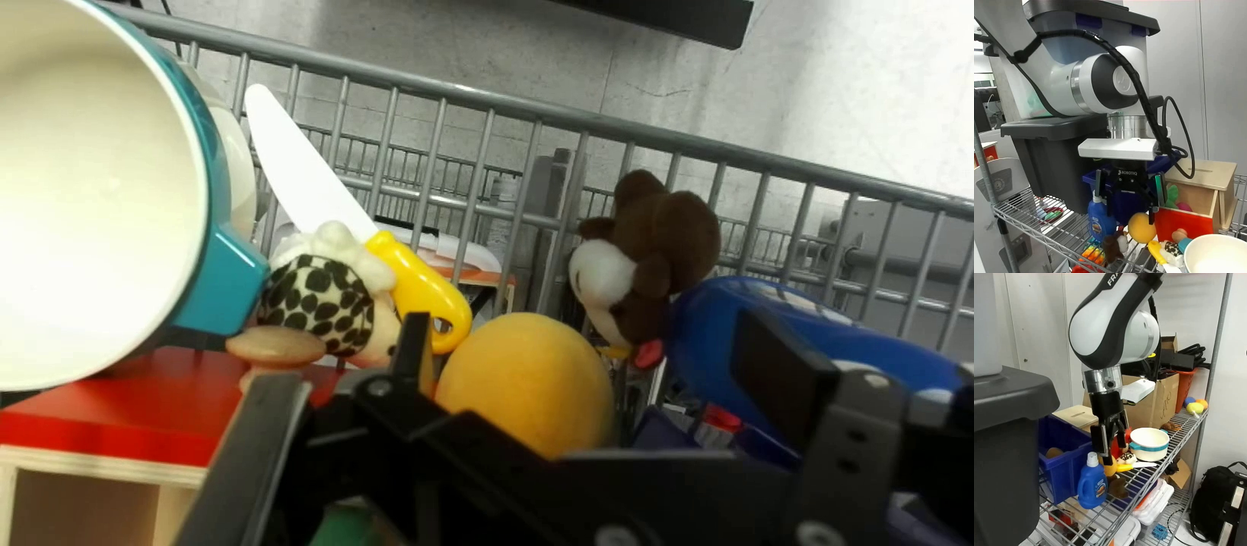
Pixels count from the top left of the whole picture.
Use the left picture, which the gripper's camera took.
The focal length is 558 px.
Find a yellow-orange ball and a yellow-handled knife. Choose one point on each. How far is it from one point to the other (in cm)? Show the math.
Yellow-orange ball: at (525, 378), depth ≈ 19.5 cm
Yellow-handled knife: at (419, 281), depth ≈ 22.3 cm
Offset across the image ≈ 5.3 cm
Depth offset = 22.3 - 19.5 = 2.8 cm
Total distance = √(offset across the image² + depth offset²) = √(5.3² + 2.8²) = 6.0 cm
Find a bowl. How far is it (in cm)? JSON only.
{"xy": [92, 189], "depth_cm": 20.6}
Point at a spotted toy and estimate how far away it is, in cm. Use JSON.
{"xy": [316, 303], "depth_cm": 20.7}
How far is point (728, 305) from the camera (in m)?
0.196
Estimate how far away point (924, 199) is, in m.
0.244
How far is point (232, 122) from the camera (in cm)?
21.8
